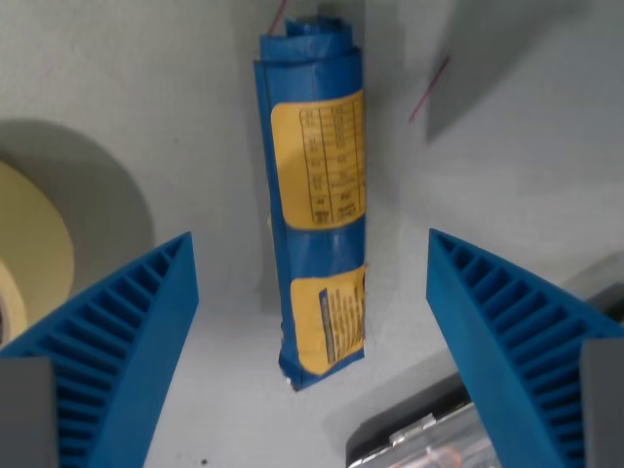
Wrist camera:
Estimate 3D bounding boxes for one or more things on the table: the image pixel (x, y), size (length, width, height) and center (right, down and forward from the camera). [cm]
- rolled blue wrapper: [317, 62]; [14.8, 3.8, 3.2]; [0.1, -0.7, 23.9] cm

